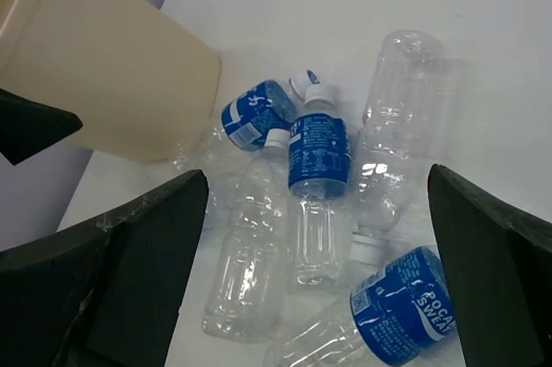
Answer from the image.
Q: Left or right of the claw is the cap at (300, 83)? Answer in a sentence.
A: To reach the cap at (300, 83), the hand has to go left.
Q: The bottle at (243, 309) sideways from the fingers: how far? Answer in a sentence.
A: The left-right offset of the bottle at (243, 309) with respect to the end effector is 88 millimeters left.
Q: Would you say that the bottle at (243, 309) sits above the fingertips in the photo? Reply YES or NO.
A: NO.
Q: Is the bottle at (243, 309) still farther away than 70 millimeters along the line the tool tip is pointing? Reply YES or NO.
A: NO
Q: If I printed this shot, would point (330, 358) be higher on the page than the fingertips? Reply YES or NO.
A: NO.
